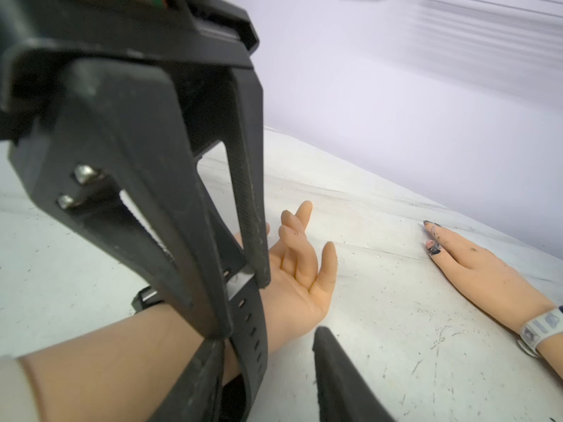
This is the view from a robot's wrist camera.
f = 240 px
How much distance separates the camera from pixel column 180, row 360? Answer: 94 millimeters.
Q: distance between pixel column 254, row 169 and pixel column 239, row 24? Answer: 58 millimeters.
Calculate the distance from pixel column 180, row 360 to pixel column 293, row 306. Answer: 75 millimeters.
what's the real distance pixel column 340, row 210 to pixel column 407, row 317 Answer: 161 millimeters.
Taking 200 millimeters as the threshold, is pixel column 340, row 210 beyond it from the camera? (yes/no) Answer: Yes.
